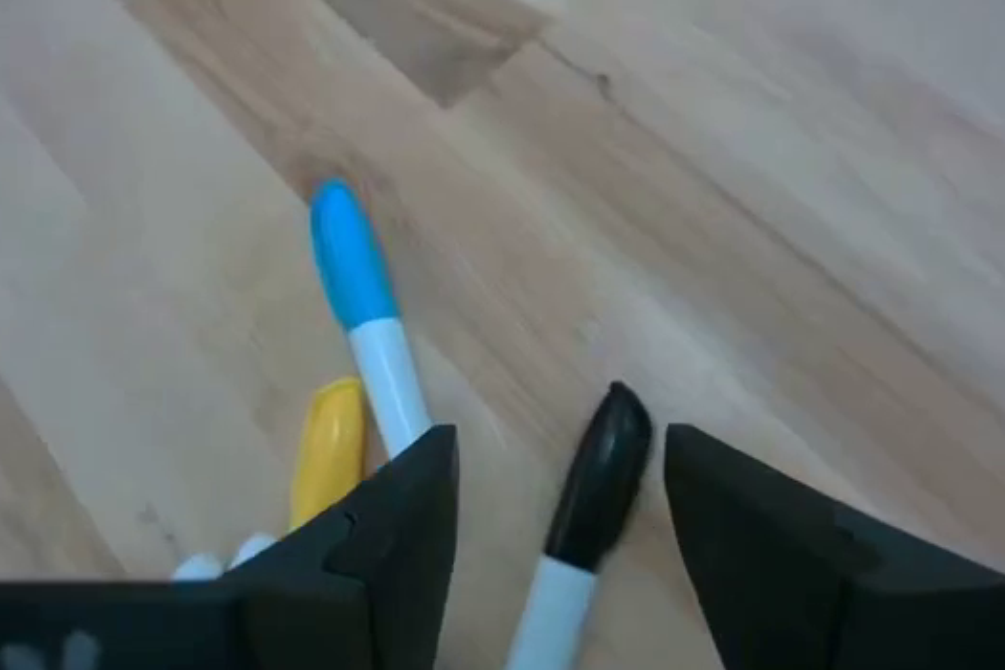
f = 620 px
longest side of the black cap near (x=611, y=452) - 3.8 cm.
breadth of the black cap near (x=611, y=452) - 1.5 cm.
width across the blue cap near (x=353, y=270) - 1.5 cm.
